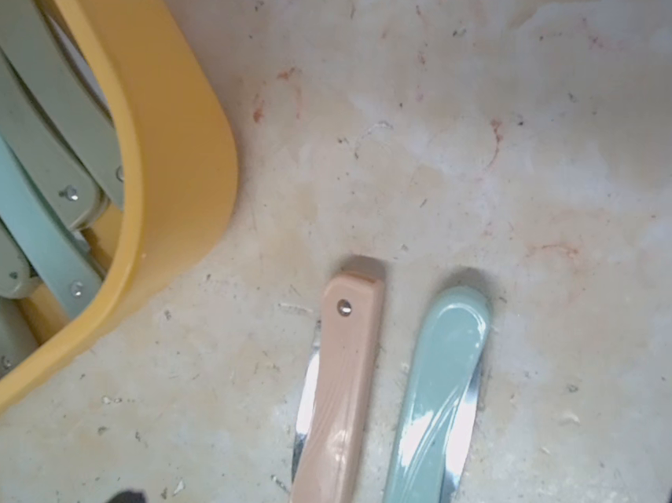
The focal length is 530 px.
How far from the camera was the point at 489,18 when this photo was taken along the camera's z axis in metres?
0.159

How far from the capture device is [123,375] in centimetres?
25.0

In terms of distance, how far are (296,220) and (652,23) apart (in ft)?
0.439

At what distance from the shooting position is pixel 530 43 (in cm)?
15.5

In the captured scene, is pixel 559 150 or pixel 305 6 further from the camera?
pixel 305 6

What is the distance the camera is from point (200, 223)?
0.584ft

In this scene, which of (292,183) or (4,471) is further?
(4,471)

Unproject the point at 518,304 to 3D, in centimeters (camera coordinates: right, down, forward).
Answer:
(6.2, 1.6, 17.3)

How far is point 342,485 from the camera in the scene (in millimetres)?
206

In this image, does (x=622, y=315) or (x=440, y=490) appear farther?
(x=440, y=490)

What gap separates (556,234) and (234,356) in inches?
5.25

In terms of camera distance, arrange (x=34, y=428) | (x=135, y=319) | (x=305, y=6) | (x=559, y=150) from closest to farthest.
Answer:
(x=559, y=150) < (x=305, y=6) < (x=135, y=319) < (x=34, y=428)

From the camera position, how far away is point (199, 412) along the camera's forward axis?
0.776 feet

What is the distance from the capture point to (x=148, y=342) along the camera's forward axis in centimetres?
24.1

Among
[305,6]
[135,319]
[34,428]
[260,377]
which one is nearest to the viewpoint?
[305,6]

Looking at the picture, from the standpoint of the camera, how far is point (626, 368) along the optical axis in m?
0.162

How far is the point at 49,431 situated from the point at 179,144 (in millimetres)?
175

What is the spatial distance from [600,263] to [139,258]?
0.136 m

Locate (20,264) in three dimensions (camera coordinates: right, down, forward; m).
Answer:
(-0.126, 0.003, 0.239)

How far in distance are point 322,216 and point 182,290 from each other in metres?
0.070

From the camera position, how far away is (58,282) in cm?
23.4

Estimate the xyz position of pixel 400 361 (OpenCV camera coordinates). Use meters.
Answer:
(0.025, 0.037, 0.195)
